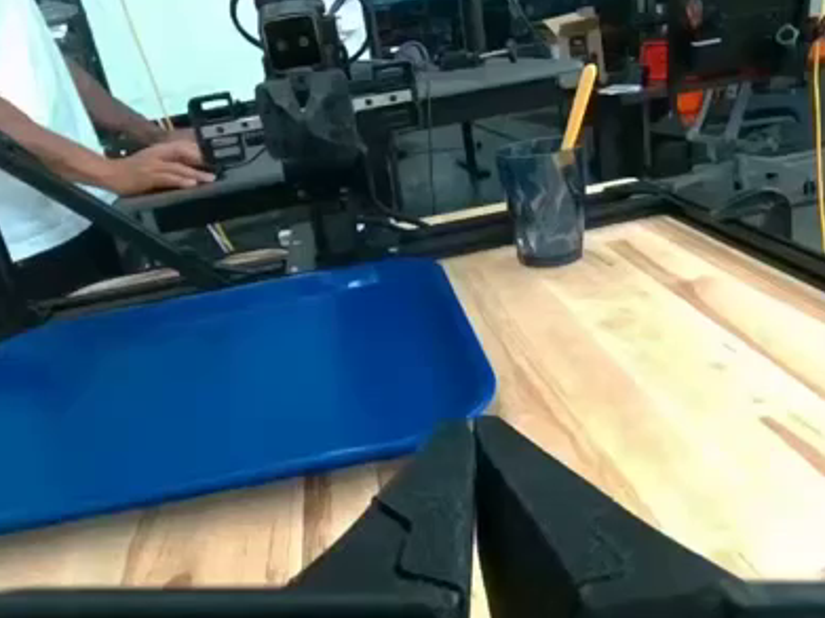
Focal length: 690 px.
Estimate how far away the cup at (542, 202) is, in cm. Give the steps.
Real size ≈ 7.1 cm
Edge pixels: (510, 209), (582, 195)
Size in pixels = √((582 − 510)² + (209 − 195)²) = 73 px
Distance = focal length × real size / size in pixels = 690 × 7.1 / 73 = 67.1 cm
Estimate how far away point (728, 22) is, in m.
2.256
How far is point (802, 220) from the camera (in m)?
3.326
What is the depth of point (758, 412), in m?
0.405
